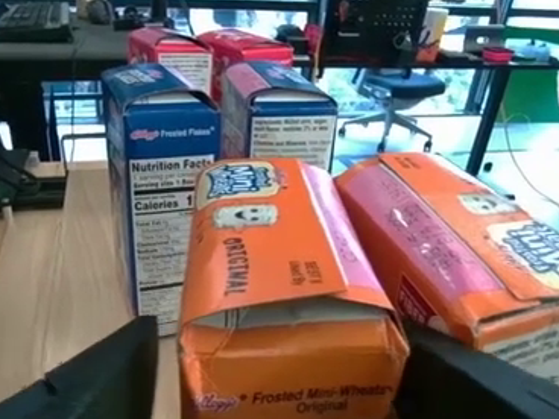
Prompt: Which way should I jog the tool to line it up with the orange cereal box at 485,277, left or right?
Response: Pretty sure it's right.

